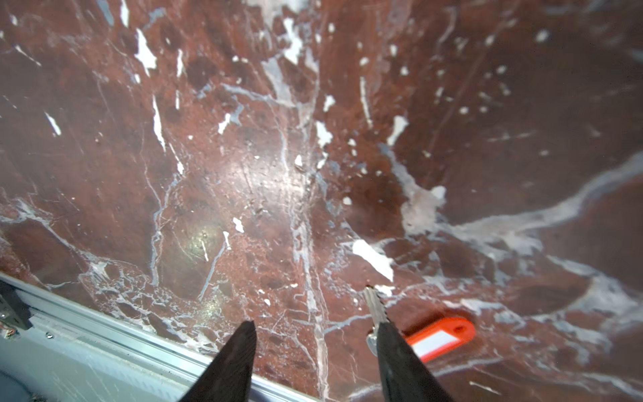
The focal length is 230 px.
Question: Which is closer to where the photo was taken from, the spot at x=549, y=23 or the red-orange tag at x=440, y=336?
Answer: The spot at x=549, y=23

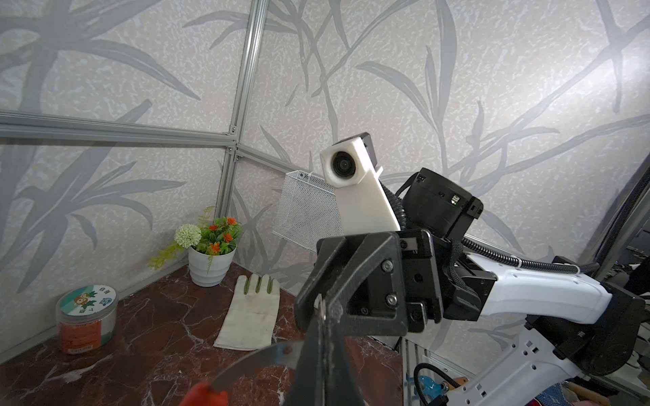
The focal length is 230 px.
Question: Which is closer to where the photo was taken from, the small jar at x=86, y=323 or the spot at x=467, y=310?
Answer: The spot at x=467, y=310

